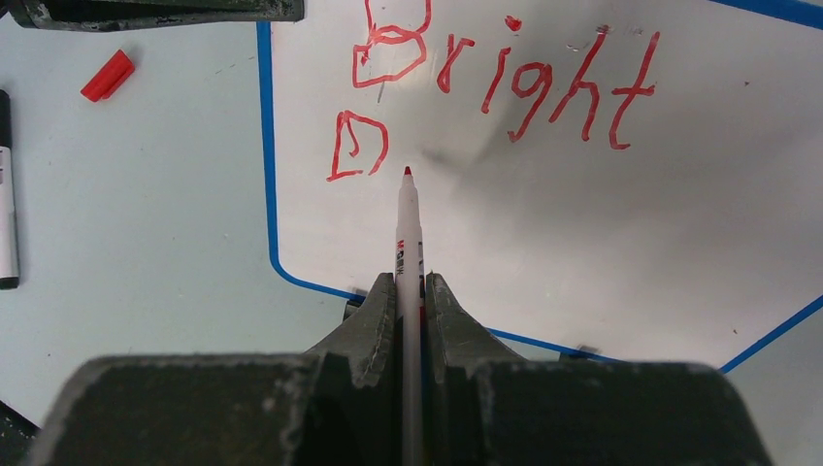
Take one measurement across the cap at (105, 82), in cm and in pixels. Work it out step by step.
Physical span ≈ 4.2 cm
Edges: (89, 100), (129, 57)
Span in the image = √((129 − 89)² + (100 − 57)²) = 59 px
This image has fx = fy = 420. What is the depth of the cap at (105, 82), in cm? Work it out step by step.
Distance from the camera = focal length × physical span / span in the image = 420 × 4.2 / 59 = 29.9 cm
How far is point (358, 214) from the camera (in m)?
0.223
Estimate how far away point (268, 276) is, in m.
0.288
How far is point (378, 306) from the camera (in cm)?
10.8
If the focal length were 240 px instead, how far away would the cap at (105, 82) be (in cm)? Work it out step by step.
Distance from the camera = focal length × physical span / span in the image = 240 × 4.2 / 59 = 17.1 cm
